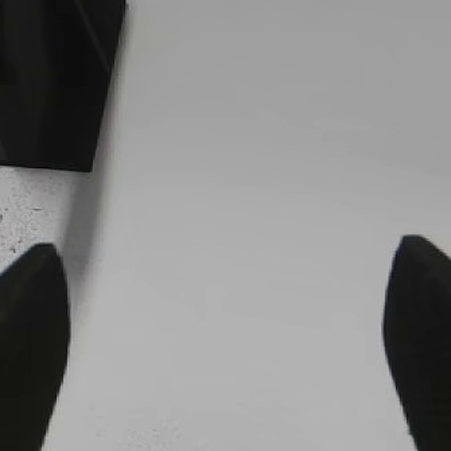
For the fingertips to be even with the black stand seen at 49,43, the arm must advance 0.29 m.
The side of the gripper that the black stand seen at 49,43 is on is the left.
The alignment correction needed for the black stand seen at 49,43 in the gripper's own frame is 0.10 m left and 0.03 m down.
